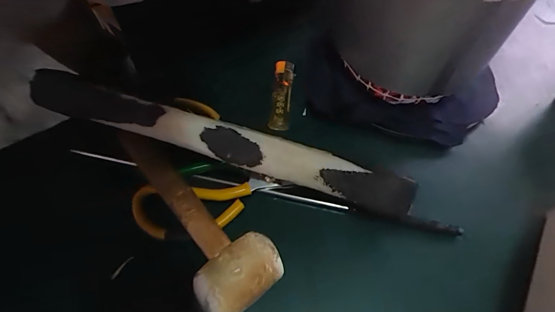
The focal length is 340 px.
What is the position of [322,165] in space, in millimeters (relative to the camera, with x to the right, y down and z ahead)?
(37, 8, 283)

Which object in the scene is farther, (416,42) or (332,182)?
(416,42)

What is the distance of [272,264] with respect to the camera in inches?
9.59

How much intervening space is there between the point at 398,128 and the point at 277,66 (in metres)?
0.147

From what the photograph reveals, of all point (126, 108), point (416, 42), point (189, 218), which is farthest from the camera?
point (416, 42)

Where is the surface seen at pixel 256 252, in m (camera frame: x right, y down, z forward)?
(-0.015, 0.068, 0.243)

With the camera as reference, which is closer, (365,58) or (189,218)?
(189,218)

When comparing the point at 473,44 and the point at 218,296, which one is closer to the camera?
the point at 218,296

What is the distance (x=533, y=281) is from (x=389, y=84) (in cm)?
20.9

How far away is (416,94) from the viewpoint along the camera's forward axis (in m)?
0.332

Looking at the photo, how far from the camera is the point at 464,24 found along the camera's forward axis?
12.15 inches

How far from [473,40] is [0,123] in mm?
461

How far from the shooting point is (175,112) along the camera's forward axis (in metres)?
0.280

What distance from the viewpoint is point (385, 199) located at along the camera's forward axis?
28.4 cm

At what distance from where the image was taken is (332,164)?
11.20 inches

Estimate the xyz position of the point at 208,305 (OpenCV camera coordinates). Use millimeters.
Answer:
(-45, 99, 228)

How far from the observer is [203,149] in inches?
11.06

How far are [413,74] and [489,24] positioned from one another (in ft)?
0.237

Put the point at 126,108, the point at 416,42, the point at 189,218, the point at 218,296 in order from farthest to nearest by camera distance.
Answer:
the point at 416,42
the point at 126,108
the point at 189,218
the point at 218,296

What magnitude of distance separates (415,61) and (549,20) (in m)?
0.293

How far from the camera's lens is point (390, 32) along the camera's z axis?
0.334 meters

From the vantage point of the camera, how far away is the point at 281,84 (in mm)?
372

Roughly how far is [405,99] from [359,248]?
154 mm
